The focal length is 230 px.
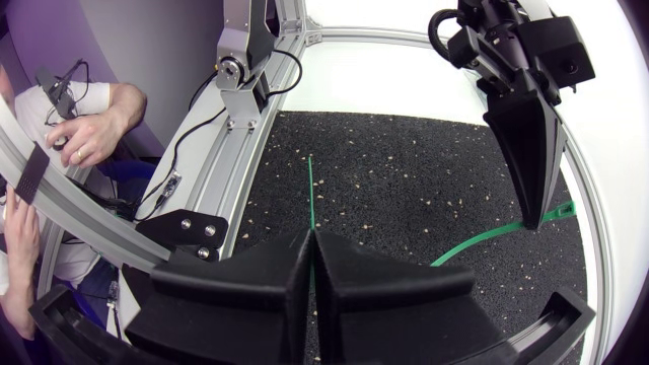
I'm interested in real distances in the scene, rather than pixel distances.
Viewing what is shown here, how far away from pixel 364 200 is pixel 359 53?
43.8 cm

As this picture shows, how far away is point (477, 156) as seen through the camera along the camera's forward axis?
0.305 metres

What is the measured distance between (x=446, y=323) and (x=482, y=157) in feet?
1.209

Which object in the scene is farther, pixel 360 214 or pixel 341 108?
pixel 341 108

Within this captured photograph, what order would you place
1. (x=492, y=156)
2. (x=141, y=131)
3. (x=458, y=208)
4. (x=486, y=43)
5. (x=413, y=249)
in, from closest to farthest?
(x=486, y=43), (x=413, y=249), (x=458, y=208), (x=492, y=156), (x=141, y=131)

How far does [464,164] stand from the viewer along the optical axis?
299 mm

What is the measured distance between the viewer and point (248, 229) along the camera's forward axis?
0.913 feet

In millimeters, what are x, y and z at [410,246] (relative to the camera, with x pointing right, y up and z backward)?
(112, -89, -244)

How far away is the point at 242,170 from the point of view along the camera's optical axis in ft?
0.997

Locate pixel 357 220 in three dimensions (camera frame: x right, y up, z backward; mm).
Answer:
(51, -60, -272)

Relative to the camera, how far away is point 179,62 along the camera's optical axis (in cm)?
121.9

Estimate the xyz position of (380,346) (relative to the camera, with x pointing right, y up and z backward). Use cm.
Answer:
(1.1, -3.0, -3.0)

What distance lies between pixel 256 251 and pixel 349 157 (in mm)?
274

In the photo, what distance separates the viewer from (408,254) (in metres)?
0.239

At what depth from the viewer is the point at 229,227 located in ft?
0.847

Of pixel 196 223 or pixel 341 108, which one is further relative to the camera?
pixel 341 108

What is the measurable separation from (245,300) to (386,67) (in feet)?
1.850

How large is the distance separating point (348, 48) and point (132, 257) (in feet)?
2.111

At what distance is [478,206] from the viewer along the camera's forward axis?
0.258 m

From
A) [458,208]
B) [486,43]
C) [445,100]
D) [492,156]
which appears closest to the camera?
[486,43]

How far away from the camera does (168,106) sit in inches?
48.89

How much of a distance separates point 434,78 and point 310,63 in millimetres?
303

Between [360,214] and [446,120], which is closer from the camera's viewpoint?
[360,214]
